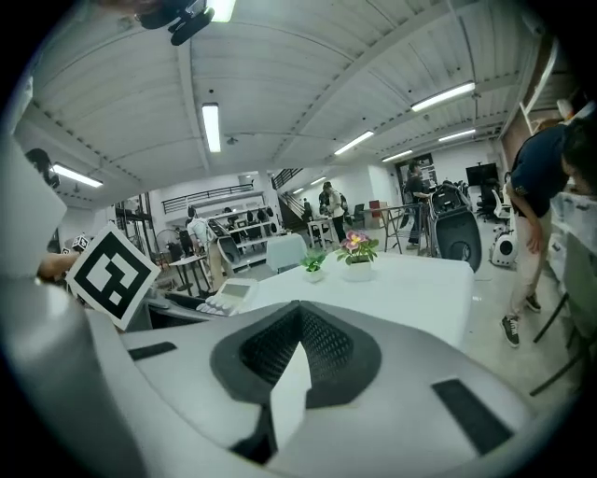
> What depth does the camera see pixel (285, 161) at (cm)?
The camera sees pixel (285, 161) at a depth of 425 centimetres.
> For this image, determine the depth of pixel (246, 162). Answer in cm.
In camera coordinates, pixel (246, 162) has a depth of 379 centimetres.
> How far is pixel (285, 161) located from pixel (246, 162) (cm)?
The 3D distance between pixel (285, 161) and pixel (246, 162) comes to 124 centimetres.
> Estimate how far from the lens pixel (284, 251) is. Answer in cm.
The camera sees pixel (284, 251) at a depth of 249 centimetres.
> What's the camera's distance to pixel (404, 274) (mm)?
In this image, the depth of pixel (404, 274) is roughly 364 millimetres.
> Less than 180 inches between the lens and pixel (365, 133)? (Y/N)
Y
